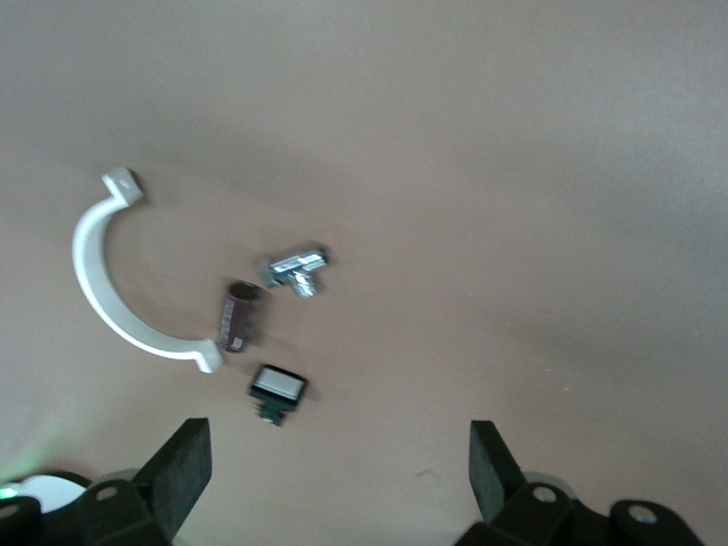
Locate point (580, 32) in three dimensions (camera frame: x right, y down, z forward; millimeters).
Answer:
(137, -157, 280)

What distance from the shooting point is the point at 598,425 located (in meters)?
0.403

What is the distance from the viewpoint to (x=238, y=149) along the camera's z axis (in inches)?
13.80

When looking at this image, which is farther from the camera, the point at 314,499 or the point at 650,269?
the point at 314,499

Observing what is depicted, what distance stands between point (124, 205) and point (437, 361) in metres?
0.304

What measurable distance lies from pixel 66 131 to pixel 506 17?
358 mm

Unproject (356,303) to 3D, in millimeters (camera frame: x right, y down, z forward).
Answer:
(-10, 22, 392)

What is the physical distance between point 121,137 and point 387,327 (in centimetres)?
27.6

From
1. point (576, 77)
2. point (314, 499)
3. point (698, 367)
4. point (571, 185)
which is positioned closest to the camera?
point (576, 77)

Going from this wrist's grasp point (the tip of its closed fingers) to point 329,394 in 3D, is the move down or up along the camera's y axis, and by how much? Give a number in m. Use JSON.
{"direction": "down", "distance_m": 0.054}

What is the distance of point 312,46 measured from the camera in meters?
0.310

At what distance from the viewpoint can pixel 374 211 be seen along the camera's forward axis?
1.158 feet

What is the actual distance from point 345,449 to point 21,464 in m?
0.450

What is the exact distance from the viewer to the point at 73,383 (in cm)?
49.6

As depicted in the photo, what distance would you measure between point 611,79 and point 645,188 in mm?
81

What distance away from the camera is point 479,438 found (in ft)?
0.450

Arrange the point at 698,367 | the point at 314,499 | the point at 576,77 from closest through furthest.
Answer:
the point at 576,77 → the point at 698,367 → the point at 314,499

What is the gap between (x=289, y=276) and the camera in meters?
0.370

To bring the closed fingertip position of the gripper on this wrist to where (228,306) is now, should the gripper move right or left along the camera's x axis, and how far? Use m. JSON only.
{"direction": "left", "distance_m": 0.111}

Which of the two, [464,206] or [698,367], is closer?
[464,206]

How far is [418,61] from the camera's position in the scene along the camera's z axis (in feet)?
0.993

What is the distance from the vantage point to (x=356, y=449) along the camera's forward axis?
46.6 centimetres

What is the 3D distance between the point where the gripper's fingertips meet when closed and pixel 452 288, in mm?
228

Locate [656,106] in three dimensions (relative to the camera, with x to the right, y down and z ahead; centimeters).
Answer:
(19.2, -11.4, 29.0)

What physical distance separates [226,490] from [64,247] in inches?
13.03

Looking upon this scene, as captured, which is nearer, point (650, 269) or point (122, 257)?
point (650, 269)

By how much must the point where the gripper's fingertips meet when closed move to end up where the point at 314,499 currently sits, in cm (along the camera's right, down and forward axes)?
(-5.1, 19.6, 34.6)
